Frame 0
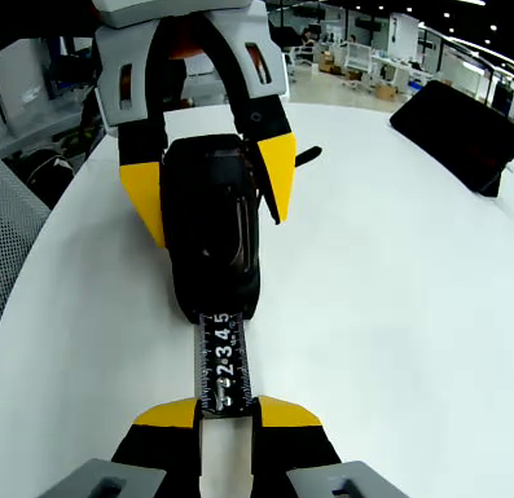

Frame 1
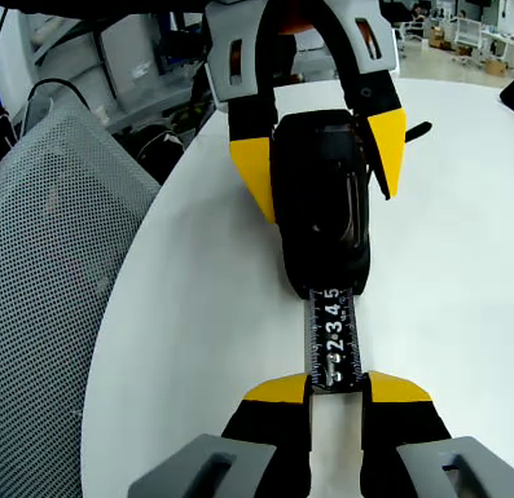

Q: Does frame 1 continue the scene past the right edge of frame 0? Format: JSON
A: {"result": "no"}
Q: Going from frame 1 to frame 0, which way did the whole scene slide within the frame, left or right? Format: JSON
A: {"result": "left"}
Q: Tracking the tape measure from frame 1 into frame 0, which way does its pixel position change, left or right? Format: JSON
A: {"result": "left"}
